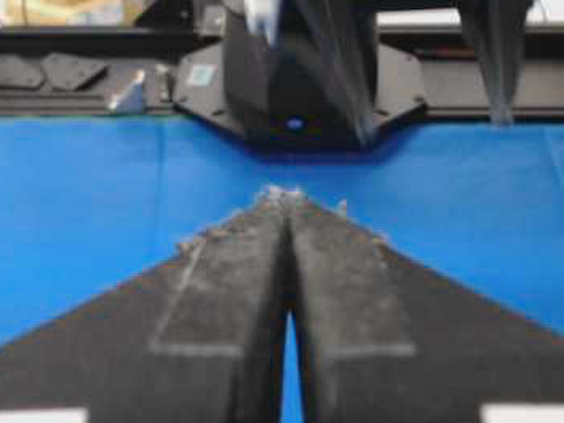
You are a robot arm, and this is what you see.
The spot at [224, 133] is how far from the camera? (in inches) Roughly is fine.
30 in
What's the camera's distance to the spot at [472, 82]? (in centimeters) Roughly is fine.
87 cm
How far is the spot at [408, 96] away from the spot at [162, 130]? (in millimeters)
191 mm
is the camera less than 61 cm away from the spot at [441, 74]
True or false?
False
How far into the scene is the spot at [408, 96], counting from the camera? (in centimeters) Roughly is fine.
80 cm
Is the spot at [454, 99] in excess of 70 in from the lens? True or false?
False
